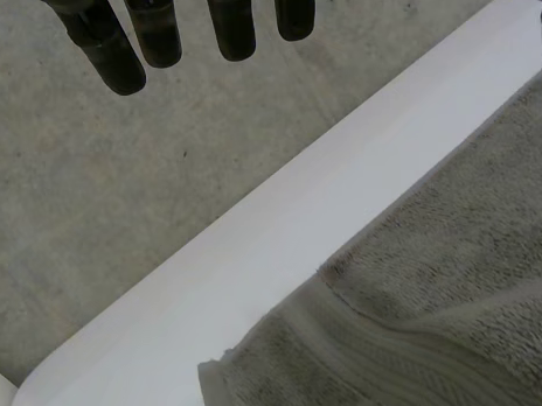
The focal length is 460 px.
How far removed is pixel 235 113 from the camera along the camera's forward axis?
65.2 centimetres

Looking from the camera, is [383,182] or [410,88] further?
[410,88]

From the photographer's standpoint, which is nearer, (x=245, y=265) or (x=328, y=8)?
(x=245, y=265)

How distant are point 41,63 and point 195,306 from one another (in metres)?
0.354

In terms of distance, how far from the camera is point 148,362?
0.429 meters

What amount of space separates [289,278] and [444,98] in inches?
11.52

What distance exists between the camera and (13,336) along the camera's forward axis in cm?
60.8

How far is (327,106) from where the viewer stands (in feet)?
2.272

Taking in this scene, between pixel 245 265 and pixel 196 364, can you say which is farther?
pixel 245 265

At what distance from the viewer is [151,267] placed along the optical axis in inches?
25.43

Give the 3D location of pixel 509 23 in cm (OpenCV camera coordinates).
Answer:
(32.9, -24.8, 60.9)

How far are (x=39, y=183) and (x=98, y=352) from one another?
225mm

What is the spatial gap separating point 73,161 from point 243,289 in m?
0.310

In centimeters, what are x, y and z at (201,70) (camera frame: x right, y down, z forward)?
(-9.3, -17.9, 63.0)

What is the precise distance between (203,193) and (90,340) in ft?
0.773

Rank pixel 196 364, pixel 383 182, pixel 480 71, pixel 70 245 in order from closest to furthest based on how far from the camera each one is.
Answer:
1. pixel 196 364
2. pixel 383 182
3. pixel 480 71
4. pixel 70 245

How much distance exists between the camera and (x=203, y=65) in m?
0.630

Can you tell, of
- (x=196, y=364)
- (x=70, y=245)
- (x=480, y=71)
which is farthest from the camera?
(x=70, y=245)

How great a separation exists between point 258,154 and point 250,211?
0.354 feet

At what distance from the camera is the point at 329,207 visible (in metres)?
0.469

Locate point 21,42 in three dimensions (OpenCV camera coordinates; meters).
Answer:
(-0.292, -0.189, 0.565)

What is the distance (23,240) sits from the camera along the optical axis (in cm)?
59.6

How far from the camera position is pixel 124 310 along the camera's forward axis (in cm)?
58.1
